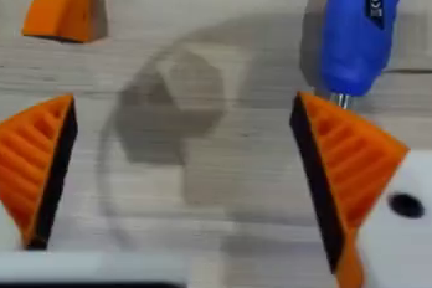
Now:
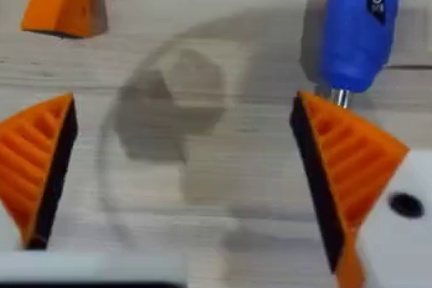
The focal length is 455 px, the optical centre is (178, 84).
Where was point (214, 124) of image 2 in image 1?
[213, 128]
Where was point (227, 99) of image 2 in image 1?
[227, 103]
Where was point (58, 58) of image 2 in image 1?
[59, 63]
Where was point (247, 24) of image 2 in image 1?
[247, 28]
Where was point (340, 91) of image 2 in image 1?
[340, 95]
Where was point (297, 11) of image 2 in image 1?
[296, 16]
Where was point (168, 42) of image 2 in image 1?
[168, 47]
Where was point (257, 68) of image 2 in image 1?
[257, 73]
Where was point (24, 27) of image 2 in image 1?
[24, 32]
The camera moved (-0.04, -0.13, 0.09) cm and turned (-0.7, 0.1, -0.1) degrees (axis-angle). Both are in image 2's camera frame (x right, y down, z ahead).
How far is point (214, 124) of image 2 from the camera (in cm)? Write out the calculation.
Same point in image 1: (213, 128)
Lens distortion: small
With the camera's turn undone = (213, 128) rotated by (0.7, -0.1, 0.1) degrees = (212, 122)
Disparity in x = 212 − 214 = -2 px, too small to triangulate
Estimated depth ≈ 34.6 cm
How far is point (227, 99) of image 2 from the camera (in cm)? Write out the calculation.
Same point in image 1: (227, 103)
Lens distortion: small
With the camera's turn undone = (227, 103) rotated by (0.7, -0.1, 0.1) degrees = (226, 98)
Disparity in x = 226 − 227 = -1 px, too small to triangulate
Estimated depth ≈ 34.5 cm
